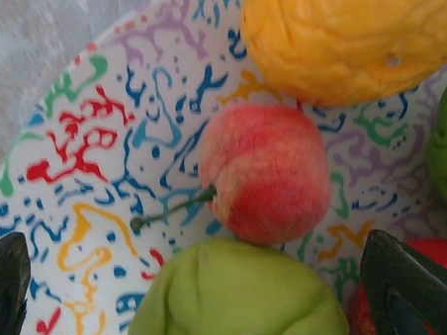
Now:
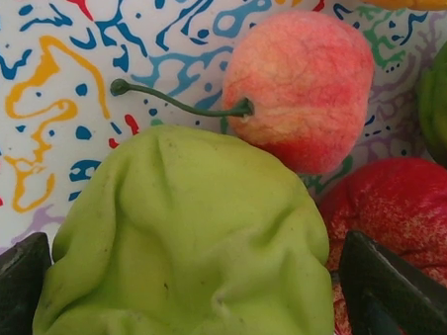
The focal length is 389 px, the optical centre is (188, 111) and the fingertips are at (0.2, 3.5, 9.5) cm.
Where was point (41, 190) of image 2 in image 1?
[96, 326]
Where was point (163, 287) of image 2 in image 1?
out of view
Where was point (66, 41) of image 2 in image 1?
[92, 202]
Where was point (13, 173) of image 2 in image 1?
[72, 315]
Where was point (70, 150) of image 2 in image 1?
[112, 288]
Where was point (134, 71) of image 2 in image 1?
[149, 212]
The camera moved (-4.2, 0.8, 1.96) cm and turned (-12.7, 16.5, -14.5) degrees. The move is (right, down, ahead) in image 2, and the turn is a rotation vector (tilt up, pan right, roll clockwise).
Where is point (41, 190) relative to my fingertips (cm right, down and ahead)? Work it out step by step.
In image 1: (96, 326)
Lens distortion: small
Without the rotation = (96, 326) rotated by (12.7, -16.5, 14.5) degrees = (-64, 200)
Shift in x = -64 - 41 = -105 px
Pixels from centre = -64 - 188 = -252 px
Depth = (focal length * move right - pixels from centre * move ahead) / shift = (389 * (-4.2) - (-252) * 1.96) / (-105) = (-1633.8 - (-493.92)) / (-105) = -1139.88 / (-105) = 10.9 cm
Right of the camera = (x - centre x) * depth / focal length = (41 - 188) * 10.9 / 389 = -4.1 cm
Down from the camera = (y - centre y) * depth / focal length = (190 - 111) * 10.9 / 389 = 2.2 cm
From the fingertips = (right, down, depth) - fingertips = (-4.1, 2.2, 10.9) - (0.2, 3.5, 9.5) = (-4.3, -1.3, 1.4) cm
Between the fingers? no
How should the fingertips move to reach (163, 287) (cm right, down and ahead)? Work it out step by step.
In image 1: out of view, so can't triangulate
Depth ≈ 6.9 cm
Right of the camera = (x - centre x) * depth / focal length = (163 - 188) * 6.9 / 389 = -0.4 cm
Down from the camera = (y - centre y) * depth / focal length = (287 - 111) * 6.9 / 389 = 3.1 cm
From the fingertips = (right, down, depth) - fingertips = (-0.4, 3.1, 6.9) - (0.2, 3.5, 9.5) = (-0.6, -0.4, -2.6) cm
Between the fingers? maybe
